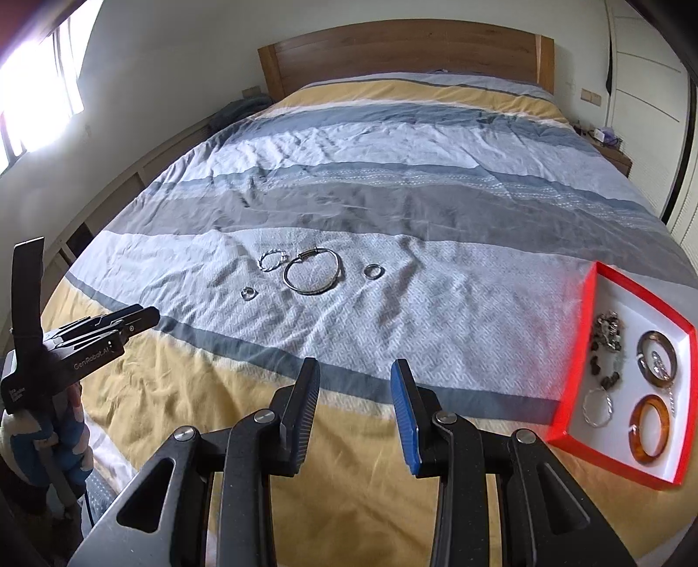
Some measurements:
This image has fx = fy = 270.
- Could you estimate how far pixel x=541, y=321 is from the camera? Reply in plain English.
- From where the picture was taken, pixel x=541, y=321 is about 22.4 cm away.
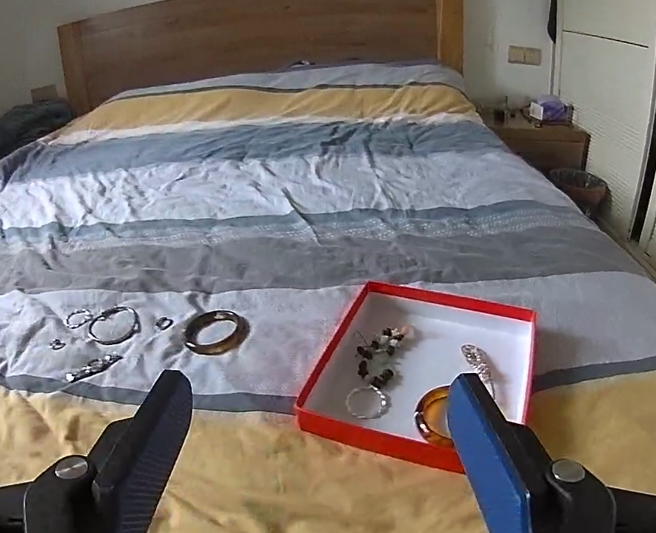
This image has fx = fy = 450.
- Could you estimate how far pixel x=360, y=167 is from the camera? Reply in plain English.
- From where the picture was taken, pixel x=360, y=167 is about 102.6 cm away.
